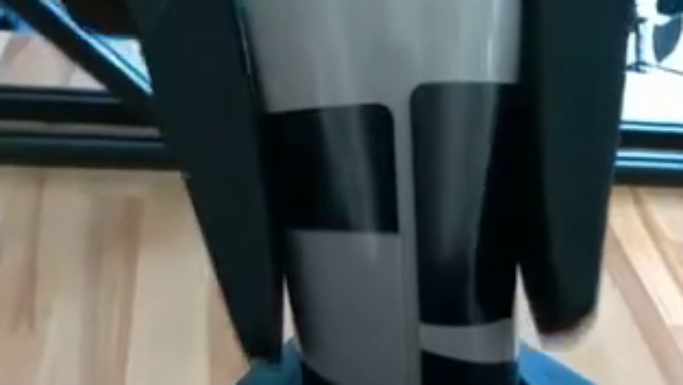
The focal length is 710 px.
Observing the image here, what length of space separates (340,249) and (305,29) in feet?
0.078

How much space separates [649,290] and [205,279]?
310mm

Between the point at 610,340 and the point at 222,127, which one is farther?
the point at 610,340

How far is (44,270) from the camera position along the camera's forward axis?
43.7cm

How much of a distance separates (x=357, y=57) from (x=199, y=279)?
1.284 ft

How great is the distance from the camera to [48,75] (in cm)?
58.7

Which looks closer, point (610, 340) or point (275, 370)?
point (275, 370)

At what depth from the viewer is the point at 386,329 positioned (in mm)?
78

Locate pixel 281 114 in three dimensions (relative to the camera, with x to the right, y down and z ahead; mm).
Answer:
(-7, -9, 80)

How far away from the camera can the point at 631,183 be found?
1.947 feet

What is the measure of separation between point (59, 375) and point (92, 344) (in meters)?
0.025

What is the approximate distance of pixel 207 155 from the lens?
78 mm

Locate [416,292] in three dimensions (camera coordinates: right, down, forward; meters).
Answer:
(0.008, 0.011, 0.077)

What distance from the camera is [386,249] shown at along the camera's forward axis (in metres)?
0.077

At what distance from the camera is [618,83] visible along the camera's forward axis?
0.079 meters

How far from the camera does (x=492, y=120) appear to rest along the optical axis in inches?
3.04

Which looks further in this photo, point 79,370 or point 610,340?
point 610,340
